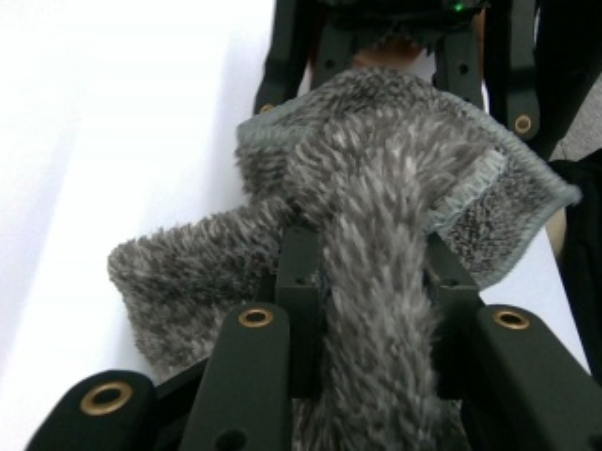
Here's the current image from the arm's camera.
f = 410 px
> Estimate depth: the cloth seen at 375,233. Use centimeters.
8.0 cm or so.
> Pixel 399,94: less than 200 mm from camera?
Yep
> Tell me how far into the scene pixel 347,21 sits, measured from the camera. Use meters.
0.129 m.
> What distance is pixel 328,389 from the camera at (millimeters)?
It's roughly 75 mm from the lens.
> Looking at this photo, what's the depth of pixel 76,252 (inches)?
Approximately 7.7 in.
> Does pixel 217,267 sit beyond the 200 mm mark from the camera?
Nope
